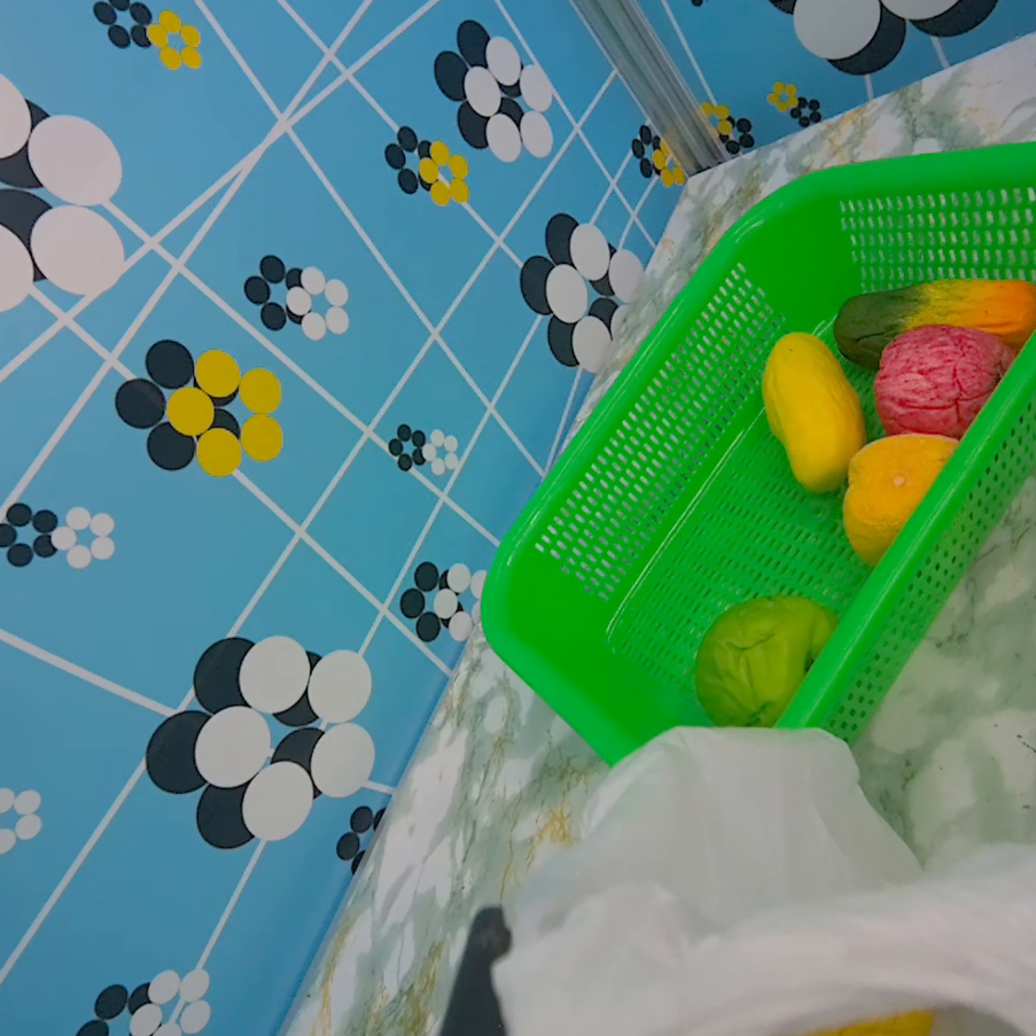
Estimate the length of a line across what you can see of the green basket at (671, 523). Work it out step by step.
Physical size ≈ 36.8 cm
Edge pixels: (602, 756), (1006, 146)
Apparent size = sqrt((1006 - 602)^2 + (756 - 146)^2) = 732 px
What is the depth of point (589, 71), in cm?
80.3
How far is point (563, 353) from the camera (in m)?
0.779
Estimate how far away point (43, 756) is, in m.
0.502
